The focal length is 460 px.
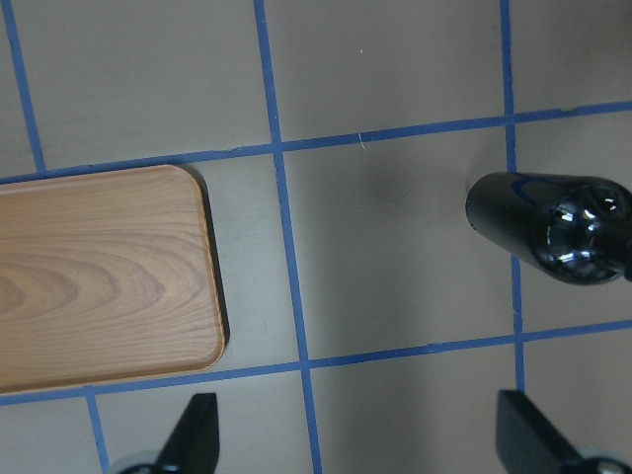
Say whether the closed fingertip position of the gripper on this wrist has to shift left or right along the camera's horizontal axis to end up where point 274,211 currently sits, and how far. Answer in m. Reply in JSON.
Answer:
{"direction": "left", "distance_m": 0.061}

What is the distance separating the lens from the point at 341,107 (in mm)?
464

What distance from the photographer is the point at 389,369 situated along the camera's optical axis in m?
0.513

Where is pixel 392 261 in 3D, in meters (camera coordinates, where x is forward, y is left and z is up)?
(0.492, -0.078, -0.027)

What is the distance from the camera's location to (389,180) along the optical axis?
18.81 inches

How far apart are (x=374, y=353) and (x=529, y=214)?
9.93 inches

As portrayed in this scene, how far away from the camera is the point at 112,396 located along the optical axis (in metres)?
0.510

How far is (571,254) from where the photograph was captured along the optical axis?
0.295 metres

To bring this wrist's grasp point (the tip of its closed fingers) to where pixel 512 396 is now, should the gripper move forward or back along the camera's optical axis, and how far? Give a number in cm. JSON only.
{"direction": "back", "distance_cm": 1.9}

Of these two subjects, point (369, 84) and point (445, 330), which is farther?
point (445, 330)

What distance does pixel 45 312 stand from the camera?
0.490 m

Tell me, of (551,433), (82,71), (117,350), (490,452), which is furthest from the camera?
(490,452)

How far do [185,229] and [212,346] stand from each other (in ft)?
0.430

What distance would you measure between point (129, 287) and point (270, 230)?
16.2cm

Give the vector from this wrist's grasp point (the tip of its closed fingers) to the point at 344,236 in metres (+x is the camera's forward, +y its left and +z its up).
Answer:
(0.326, -0.013, 0.058)

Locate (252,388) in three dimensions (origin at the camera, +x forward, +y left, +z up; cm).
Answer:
(51.3, 7.6, -17.1)

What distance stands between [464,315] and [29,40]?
52.9 cm

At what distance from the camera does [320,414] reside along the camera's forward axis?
1.706 ft

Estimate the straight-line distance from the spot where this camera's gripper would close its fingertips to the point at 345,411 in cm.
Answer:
38.7

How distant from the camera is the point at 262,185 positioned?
0.476 metres

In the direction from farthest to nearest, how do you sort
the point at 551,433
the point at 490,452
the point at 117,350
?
the point at 490,452
the point at 117,350
the point at 551,433

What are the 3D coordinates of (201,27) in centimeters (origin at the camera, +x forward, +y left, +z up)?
(44.8, 11.6, 20.6)

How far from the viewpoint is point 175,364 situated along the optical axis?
19.82 inches

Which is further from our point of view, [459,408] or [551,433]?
[459,408]

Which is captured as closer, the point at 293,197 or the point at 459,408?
the point at 293,197

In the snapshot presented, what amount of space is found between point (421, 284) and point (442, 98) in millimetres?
197

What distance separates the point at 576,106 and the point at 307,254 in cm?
31.8
